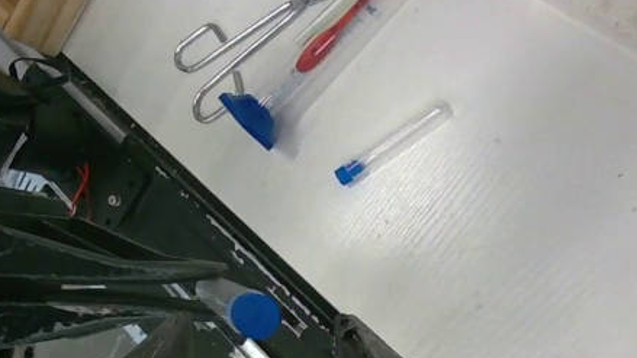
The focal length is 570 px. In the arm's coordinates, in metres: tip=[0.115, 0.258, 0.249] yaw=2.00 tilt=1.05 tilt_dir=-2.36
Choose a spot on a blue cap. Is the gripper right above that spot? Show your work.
Blue cap: pixel (256, 313)
Spot straight below the gripper: (275, 324)
Gap right in the image ≈ -0.005 m
Gap up in the image ≈ 0.003 m
Image right, in the arm's axes = (cos(yaw), sin(yaw)) = (cos(2.00), sin(2.00)) = (-0.416, 0.909)
Image up, in the arm's axes = (-sin(yaw), cos(yaw)) = (-0.909, -0.416)
Move = gap right × image right + gap up × image up = -0.005 × (-0.416, 0.909) + 0.003 × (-0.909, -0.416) = (-0.001, -0.006) m
Goal = tip + move = (0.115, 0.258) + (-0.001, -0.006) = (0.114, 0.252) m
Distance to move = √((-0.001)² + (-0.006)²) = 0.006 m
Lined up (within 0.02 m)? 0.006 < 0.02, so yes
